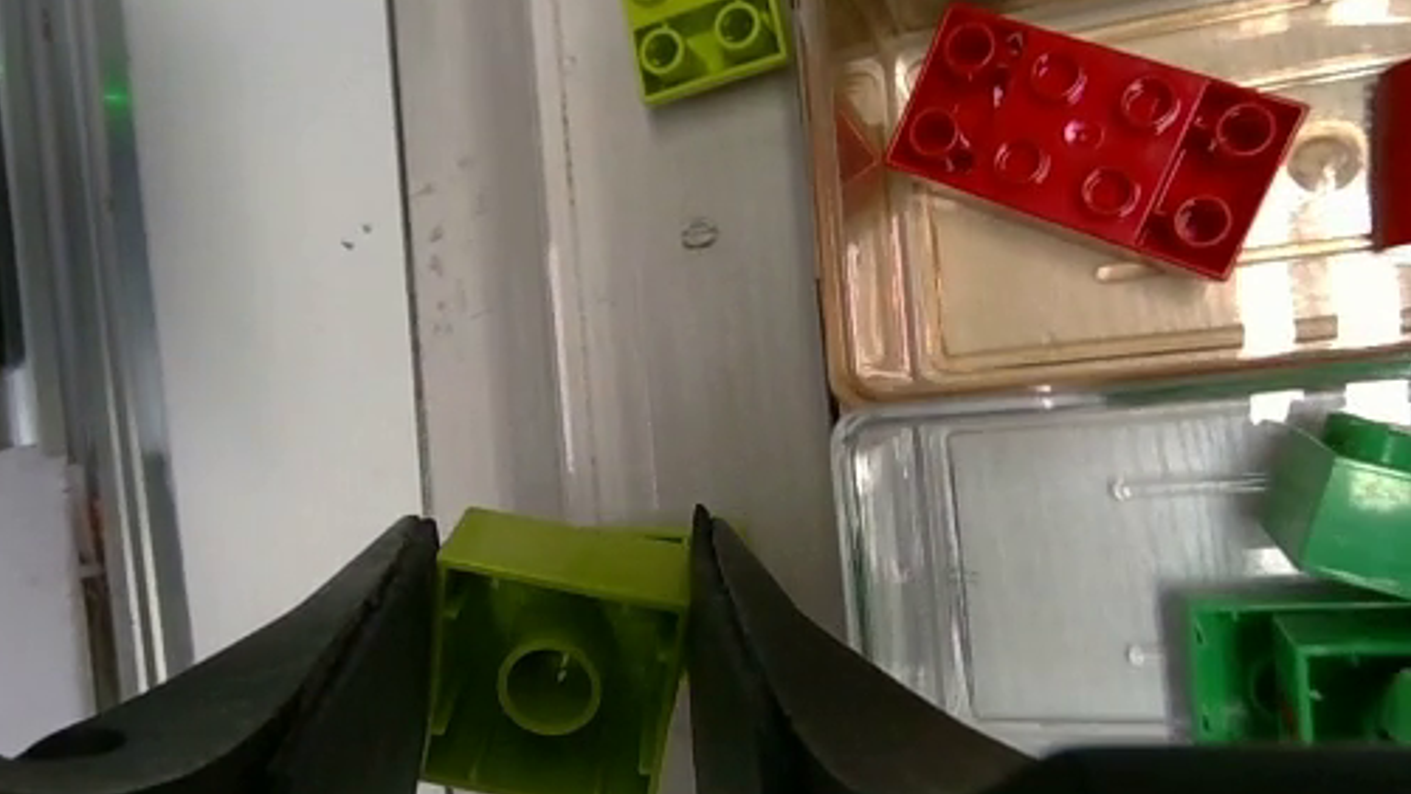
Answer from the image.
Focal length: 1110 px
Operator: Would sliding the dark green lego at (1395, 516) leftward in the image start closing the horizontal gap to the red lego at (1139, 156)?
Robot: Yes
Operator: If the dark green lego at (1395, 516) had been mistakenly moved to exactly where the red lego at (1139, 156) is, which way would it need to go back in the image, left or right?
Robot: Right
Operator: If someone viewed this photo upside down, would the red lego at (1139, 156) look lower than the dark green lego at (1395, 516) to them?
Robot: Yes
